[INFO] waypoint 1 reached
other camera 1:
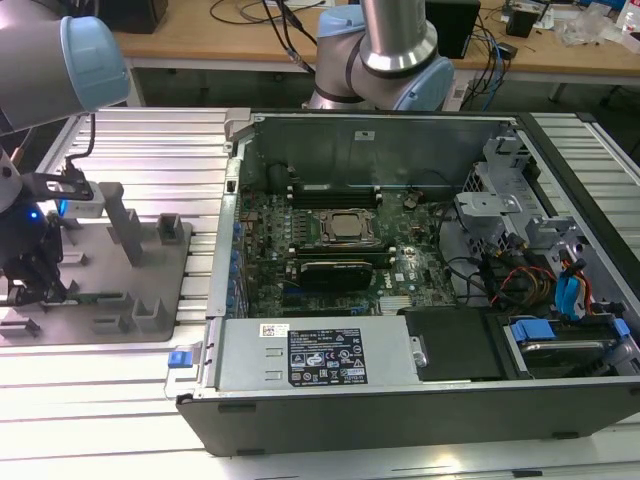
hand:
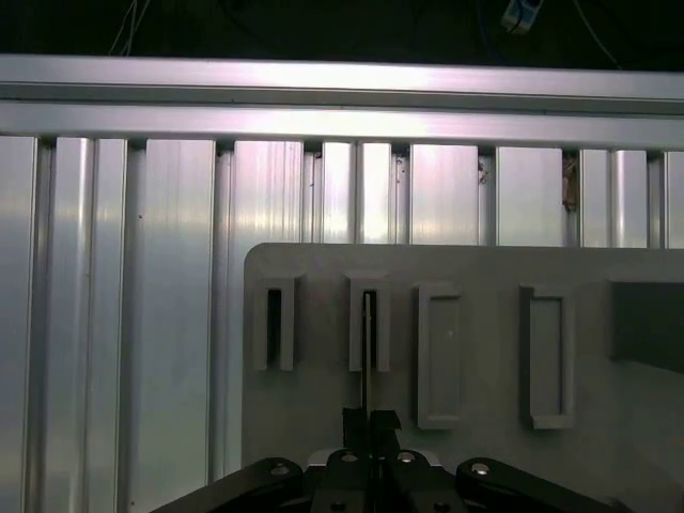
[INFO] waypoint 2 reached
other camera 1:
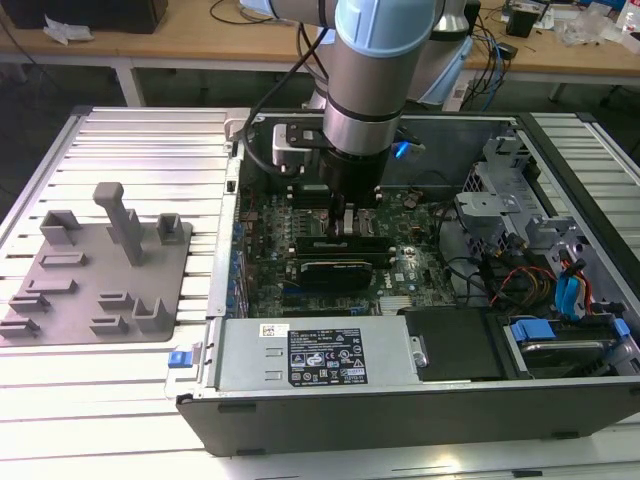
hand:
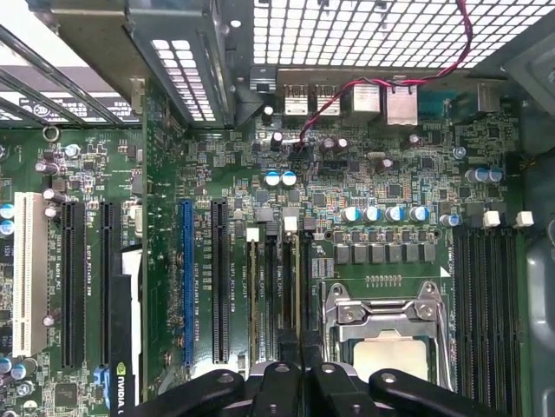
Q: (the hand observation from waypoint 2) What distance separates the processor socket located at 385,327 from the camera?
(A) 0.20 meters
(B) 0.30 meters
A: A
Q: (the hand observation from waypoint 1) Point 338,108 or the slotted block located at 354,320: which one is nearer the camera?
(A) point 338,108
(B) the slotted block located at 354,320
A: B
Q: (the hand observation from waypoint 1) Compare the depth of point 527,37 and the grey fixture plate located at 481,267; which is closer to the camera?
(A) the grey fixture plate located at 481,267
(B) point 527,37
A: A
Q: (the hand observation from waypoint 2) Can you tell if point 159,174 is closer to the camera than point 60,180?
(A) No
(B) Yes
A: B
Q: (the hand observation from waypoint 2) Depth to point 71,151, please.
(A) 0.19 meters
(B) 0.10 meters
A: A
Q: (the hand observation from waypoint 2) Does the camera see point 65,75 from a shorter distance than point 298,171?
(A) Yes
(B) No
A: A
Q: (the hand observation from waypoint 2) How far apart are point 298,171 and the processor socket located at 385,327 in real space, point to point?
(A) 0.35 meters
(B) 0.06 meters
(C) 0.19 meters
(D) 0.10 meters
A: D
